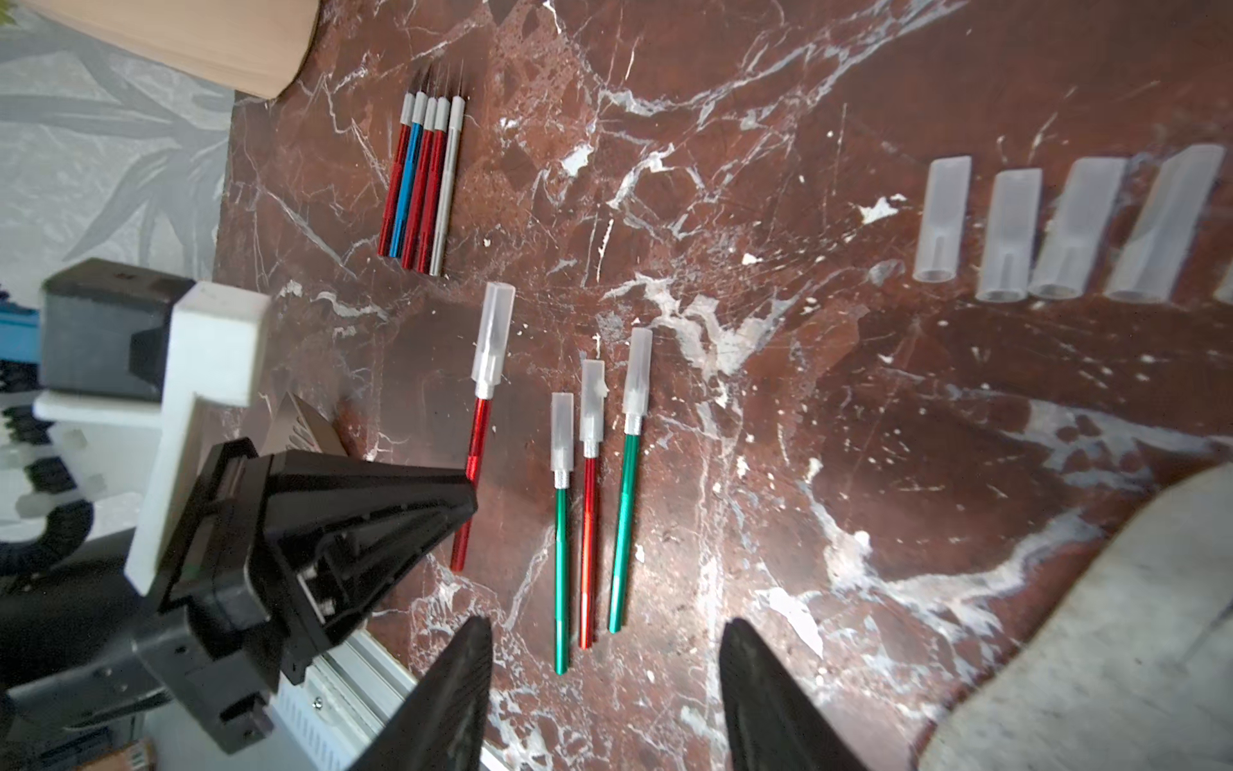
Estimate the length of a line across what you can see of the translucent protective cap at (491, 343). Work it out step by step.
Actual span ≈ 4.7 cm
Endpoints: (482, 397), (502, 283)
Span in the image = sqrt((502 - 482)^2 + (397 - 283)^2) = 116 px
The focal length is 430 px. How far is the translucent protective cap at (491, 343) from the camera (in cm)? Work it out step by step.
Distance = focal length * actual span / span in the image = 430 * 4.7 / 116 = 17.4 cm
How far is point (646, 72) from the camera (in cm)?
22.8
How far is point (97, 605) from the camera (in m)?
0.144
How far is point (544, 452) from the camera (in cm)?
25.4
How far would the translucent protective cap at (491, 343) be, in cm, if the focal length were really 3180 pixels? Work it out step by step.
Distance = focal length * actual span / span in the image = 3180 * 4.7 / 116 = 128.8 cm
